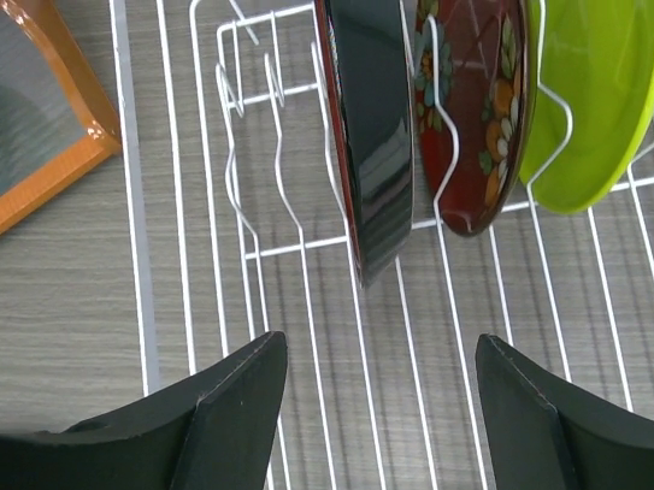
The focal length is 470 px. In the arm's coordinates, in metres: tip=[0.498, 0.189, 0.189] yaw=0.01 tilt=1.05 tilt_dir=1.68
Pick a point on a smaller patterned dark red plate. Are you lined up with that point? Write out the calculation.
Smaller patterned dark red plate: at (485, 57)
Where the gripper would land, going straight down: (423, 357)
Offset right in the image ≈ 0.040 m
Offset up in the image ≈ 0.142 m
Image right, in the arm's axes = (cos(yaw), sin(yaw)) = (cos(0.01), sin(0.01)) = (1.000, 0.010)
Image up, in the arm's axes = (-sin(yaw), cos(yaw)) = (-0.010, 1.000)
Move = offset right * image right + offset up * image up = 0.040 * (1.000, 0.010) + 0.142 * (-0.010, 1.000) = (0.039, 0.142) m
Target = tip + move = (0.498, 0.189) + (0.039, 0.142) = (0.537, 0.331) m
Length of the move = sqrt(0.039^2 + 0.142^2) = 0.147 m
Lined up (within 0.02 m)? 0.147 >= 0.02, so no
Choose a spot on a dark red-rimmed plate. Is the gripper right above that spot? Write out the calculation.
Dark red-rimmed plate: at (363, 33)
Where the gripper would land, going straight down: (423, 357)
Offset right in the image ≈ -0.002 m
Offset up in the image ≈ 0.094 m
Image right, in the arm's axes = (cos(yaw), sin(yaw)) = (cos(0.01), sin(0.01)) = (1.000, 0.010)
Image up, in the arm's axes = (-sin(yaw), cos(yaw)) = (-0.010, 1.000)
Move = offset right * image right + offset up * image up = -0.002 * (1.000, 0.010) + 0.094 * (-0.010, 1.000) = (-0.003, 0.094) m
Target = tip + move = (0.498, 0.189) + (-0.003, 0.094) = (0.495, 0.283) m
Length of the move = sqrt((-0.003)^2 + 0.094^2) = 0.094 m
Lined up (within 0.02 m)? 0.094 >= 0.02, so no
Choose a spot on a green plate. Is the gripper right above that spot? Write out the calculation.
Green plate: at (606, 48)
Where the gripper would land, going straight down: (423, 357)
Offset right in the image ≈ 0.101 m
Offset up in the image ≈ 0.152 m
Image right, in the arm's axes = (cos(yaw), sin(yaw)) = (cos(0.01), sin(0.01)) = (1.000, 0.010)
Image up, in the arm's axes = (-sin(yaw), cos(yaw)) = (-0.010, 1.000)
Move = offset right * image right + offset up * image up = 0.101 * (1.000, 0.010) + 0.152 * (-0.010, 1.000) = (0.099, 0.153) m
Target = tip + move = (0.498, 0.189) + (0.099, 0.153) = (0.597, 0.342) m
Length of the move = sqrt(0.099^2 + 0.153^2) = 0.182 m
Lined up (within 0.02 m)? 0.182 >= 0.02, so no
